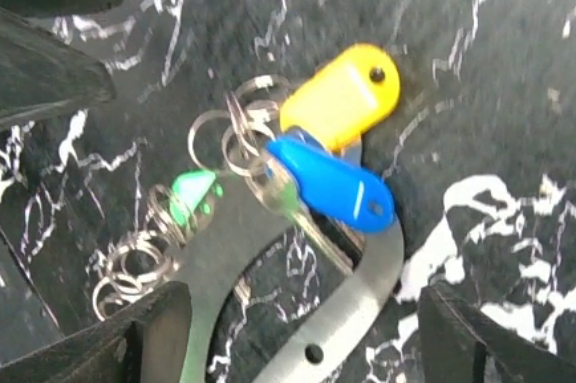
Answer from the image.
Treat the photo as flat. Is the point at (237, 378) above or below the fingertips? Below.
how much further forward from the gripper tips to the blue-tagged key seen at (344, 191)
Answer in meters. 0.043 meters.
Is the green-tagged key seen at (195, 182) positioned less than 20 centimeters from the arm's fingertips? Yes.
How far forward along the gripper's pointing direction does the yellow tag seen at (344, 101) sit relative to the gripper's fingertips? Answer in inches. 2.4 inches.
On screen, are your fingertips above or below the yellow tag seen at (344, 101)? Below.
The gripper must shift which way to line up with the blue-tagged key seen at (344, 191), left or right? Right.
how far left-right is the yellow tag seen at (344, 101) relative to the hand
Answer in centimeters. Right by 1.3 centimeters.
